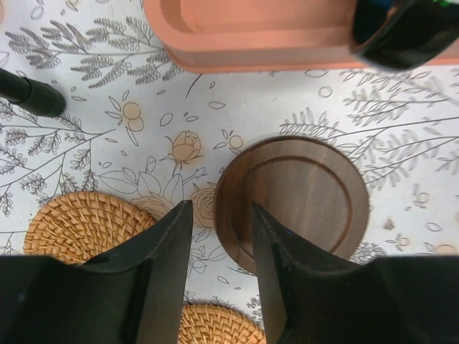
<question>Determine the left-right offset of the woven coaster located at x=80, y=225 from the fingertips.</question>
<answer>left: 9.2 cm</answer>
<question>With 6.5 cm more along my pointing direction, would I still be short of the pink tray located at x=209, y=36?</question>
<answer>no</answer>
<question>Gripper aimed at the dark brown coaster located at x=298, y=177, within 1.8 cm?</question>
<answer>no</answer>
<question>How far should the end effector advance along its axis to be level with the dark brown coaster located at x=298, y=177?</question>
<answer>1.8 cm</answer>
<question>Sideways distance, fingertips to the pink tray located at x=209, y=36?</question>
<answer>left: 0.5 cm</answer>
<question>Along the approach vector, what's the offset from the TCP to the woven coaster located at x=80, y=225?</question>
<answer>0.9 cm</answer>
